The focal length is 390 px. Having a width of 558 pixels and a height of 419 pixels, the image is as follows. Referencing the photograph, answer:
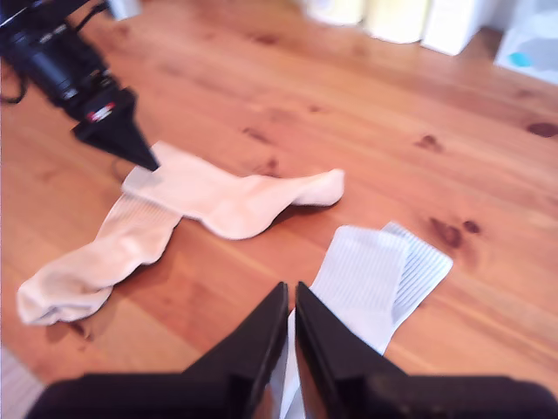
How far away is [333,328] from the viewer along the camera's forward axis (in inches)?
3.82

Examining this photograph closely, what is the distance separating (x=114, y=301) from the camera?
1.129ft

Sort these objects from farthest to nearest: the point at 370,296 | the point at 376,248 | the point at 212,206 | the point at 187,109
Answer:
the point at 187,109 → the point at 212,206 → the point at 376,248 → the point at 370,296

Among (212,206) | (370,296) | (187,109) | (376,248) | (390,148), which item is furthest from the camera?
(187,109)

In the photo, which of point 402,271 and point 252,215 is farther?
point 252,215

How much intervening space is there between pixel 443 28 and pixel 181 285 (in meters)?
0.505

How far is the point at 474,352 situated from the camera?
1.018 feet

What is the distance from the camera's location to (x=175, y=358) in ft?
1.023

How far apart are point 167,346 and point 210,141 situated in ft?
0.814

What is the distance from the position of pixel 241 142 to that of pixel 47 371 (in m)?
0.297

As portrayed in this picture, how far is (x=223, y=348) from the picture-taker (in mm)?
88

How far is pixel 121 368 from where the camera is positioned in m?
0.308

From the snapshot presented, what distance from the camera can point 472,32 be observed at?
0.590 metres

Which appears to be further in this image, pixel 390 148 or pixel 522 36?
pixel 522 36

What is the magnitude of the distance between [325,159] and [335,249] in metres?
0.136

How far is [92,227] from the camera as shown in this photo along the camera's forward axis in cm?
39.7

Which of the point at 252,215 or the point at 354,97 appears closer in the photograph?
the point at 252,215

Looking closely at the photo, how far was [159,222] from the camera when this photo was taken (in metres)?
0.392

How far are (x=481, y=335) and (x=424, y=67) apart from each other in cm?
39.5

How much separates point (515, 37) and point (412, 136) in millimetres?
217

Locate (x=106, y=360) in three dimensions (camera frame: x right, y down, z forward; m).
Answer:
(-0.140, 0.117, 0.312)

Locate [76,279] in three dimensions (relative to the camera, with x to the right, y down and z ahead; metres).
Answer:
(-0.177, 0.058, 0.336)

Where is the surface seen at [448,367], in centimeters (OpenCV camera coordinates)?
(12.5, 11.9, 30.4)
